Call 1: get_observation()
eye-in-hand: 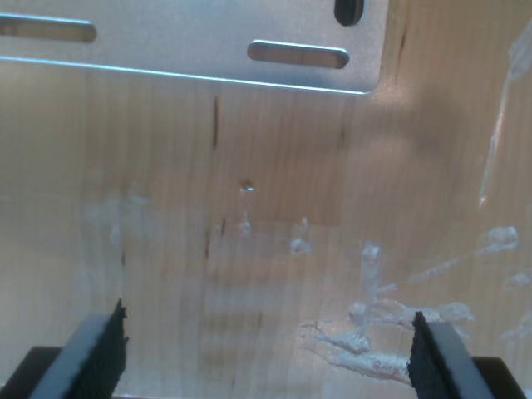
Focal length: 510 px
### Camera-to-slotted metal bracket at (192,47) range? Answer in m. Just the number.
0.151

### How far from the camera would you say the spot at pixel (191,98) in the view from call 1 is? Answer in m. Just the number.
0.157

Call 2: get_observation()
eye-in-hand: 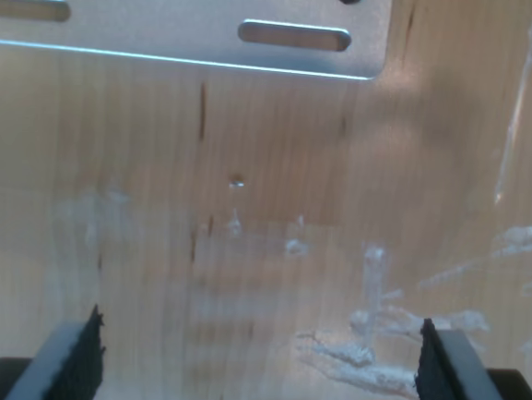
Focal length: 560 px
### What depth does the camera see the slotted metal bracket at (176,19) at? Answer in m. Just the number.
0.150

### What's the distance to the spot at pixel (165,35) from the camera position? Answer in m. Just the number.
0.150

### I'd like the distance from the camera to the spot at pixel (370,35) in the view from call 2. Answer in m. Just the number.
0.153

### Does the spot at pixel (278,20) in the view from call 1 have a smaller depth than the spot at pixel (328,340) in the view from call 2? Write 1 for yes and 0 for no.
1

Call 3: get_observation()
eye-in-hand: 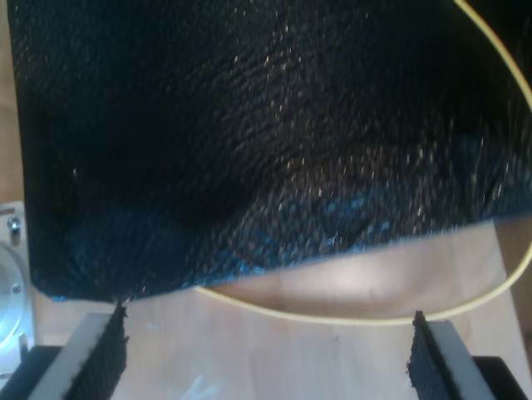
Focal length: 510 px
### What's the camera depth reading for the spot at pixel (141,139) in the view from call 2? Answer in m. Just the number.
0.160

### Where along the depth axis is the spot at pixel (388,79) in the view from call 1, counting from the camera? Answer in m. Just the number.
0.159

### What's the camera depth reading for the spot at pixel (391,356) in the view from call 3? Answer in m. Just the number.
0.428

